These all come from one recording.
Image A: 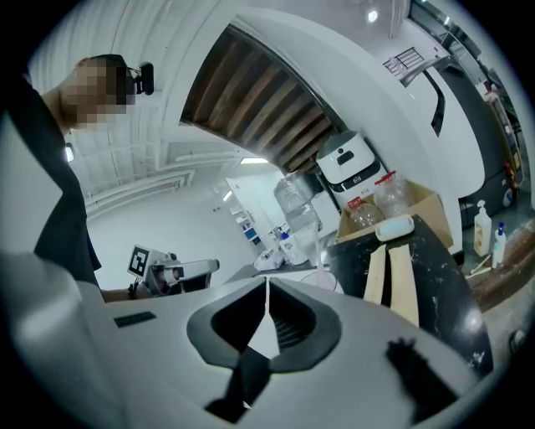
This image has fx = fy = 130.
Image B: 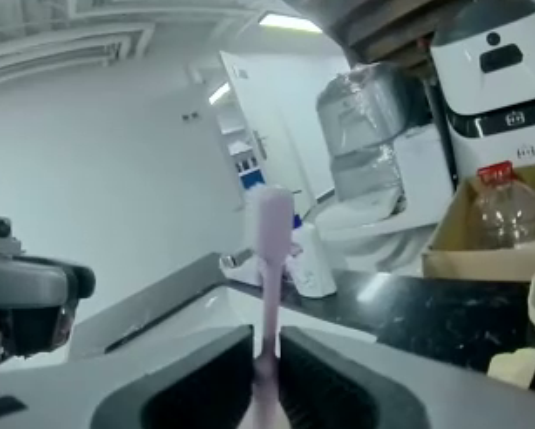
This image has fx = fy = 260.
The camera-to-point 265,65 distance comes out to 2.95 metres.
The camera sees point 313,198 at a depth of 3.33 metres.
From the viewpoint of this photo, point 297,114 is 3.23 metres away.
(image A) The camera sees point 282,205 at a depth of 1.68 metres.
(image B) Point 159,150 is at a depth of 2.31 metres.
